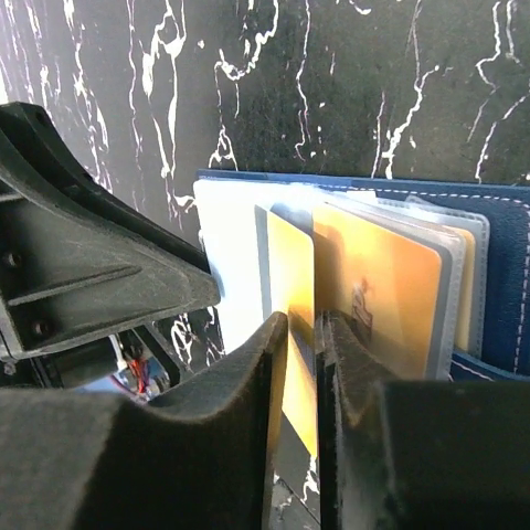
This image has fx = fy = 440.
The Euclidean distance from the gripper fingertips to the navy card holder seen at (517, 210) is 7.8 centimeters.
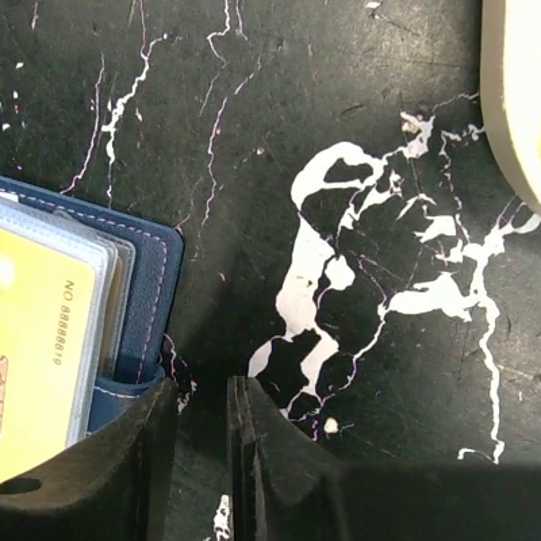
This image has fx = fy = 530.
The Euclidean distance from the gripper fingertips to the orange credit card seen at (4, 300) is 5.8 centimeters.
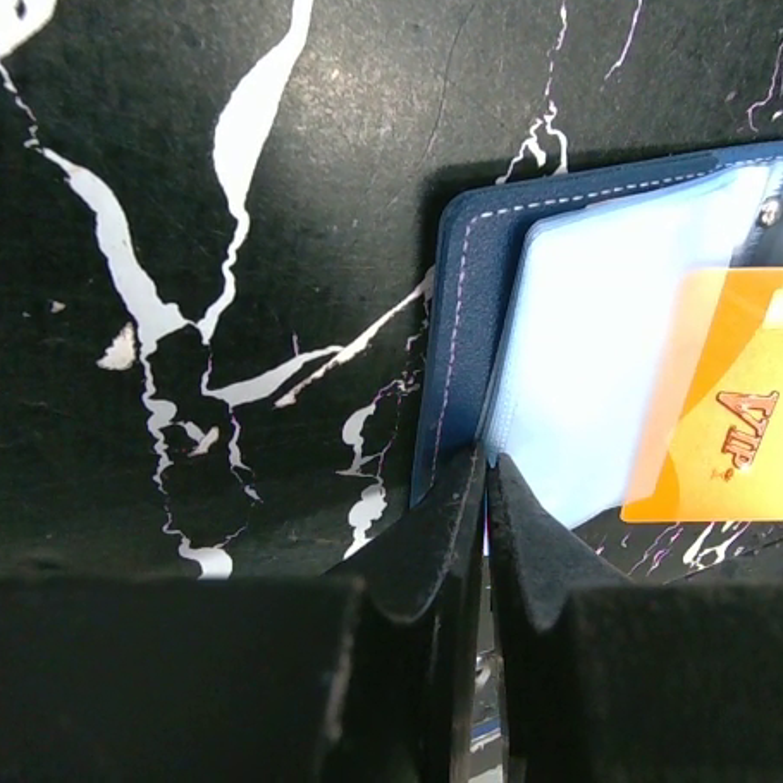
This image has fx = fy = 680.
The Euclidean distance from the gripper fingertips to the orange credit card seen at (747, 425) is 7.1 centimeters.
